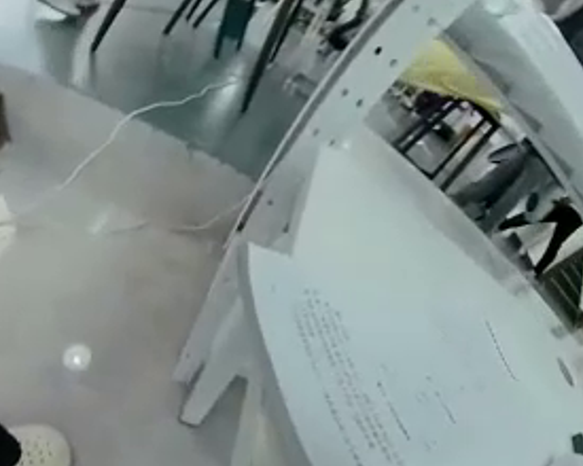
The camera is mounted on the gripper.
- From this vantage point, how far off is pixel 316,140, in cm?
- 42.7 cm
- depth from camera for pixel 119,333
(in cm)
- 82.4 cm
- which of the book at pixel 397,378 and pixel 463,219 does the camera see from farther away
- Pixel 463,219
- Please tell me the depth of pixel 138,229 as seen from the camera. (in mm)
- 1091 mm
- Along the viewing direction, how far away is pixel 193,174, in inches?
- 44.0 in
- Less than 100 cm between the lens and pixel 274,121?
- No
